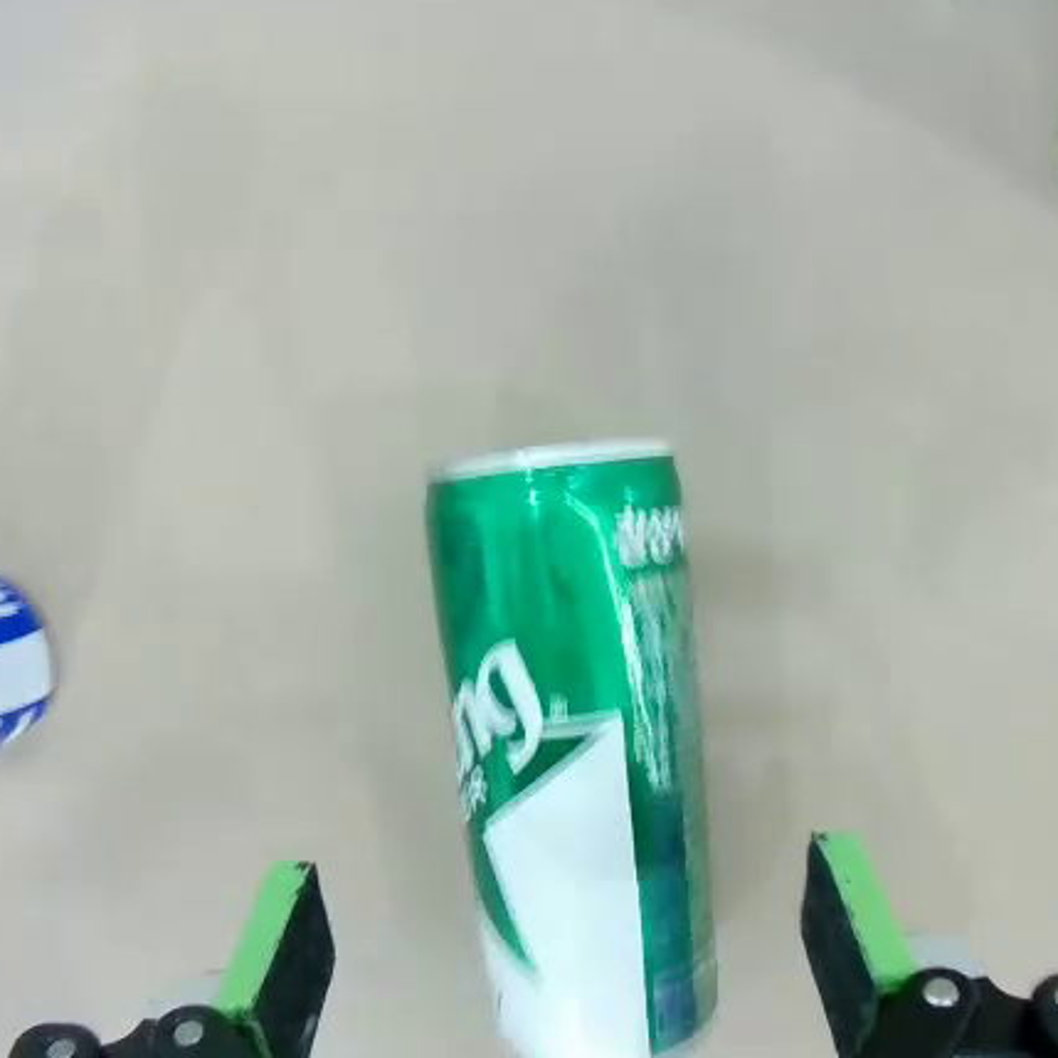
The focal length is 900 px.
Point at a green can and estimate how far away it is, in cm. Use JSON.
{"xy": [558, 565], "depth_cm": 13.8}
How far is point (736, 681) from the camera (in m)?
0.200
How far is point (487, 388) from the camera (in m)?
0.204
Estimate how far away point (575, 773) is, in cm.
14.4
